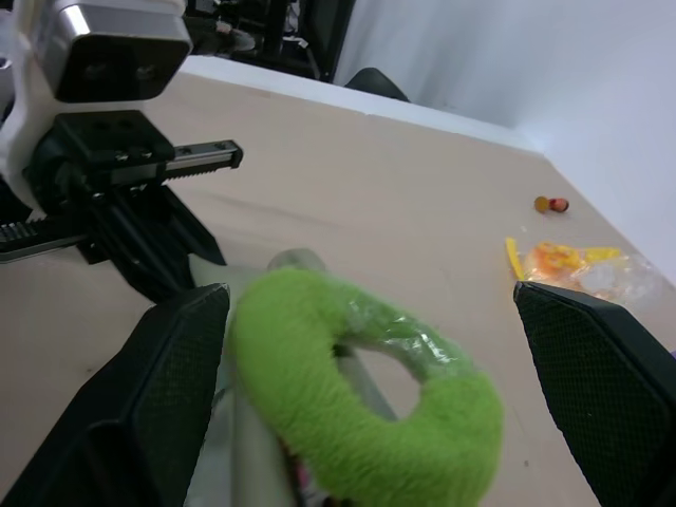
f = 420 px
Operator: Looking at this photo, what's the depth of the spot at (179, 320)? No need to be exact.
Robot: About 75 millimeters.
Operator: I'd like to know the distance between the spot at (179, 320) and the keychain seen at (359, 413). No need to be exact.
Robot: About 43 millimeters.
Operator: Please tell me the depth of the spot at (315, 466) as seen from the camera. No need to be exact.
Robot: About 86 millimeters.
